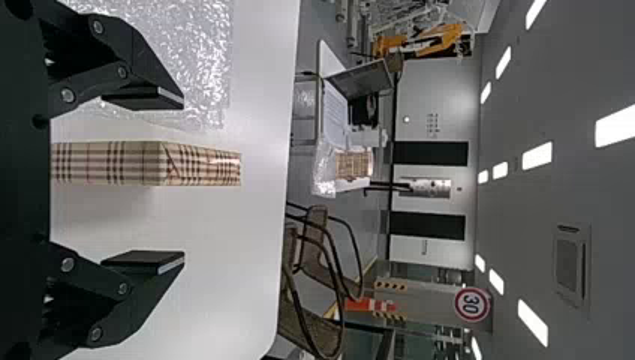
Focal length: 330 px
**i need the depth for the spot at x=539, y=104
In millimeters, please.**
4860 millimeters

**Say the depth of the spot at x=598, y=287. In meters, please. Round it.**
3.04 meters

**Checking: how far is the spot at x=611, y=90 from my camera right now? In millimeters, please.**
3022 millimeters

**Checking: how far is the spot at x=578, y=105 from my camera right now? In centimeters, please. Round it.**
365 centimeters

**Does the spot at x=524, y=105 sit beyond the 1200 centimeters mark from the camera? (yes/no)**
no

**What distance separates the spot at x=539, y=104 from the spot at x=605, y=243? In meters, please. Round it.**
2.65 meters

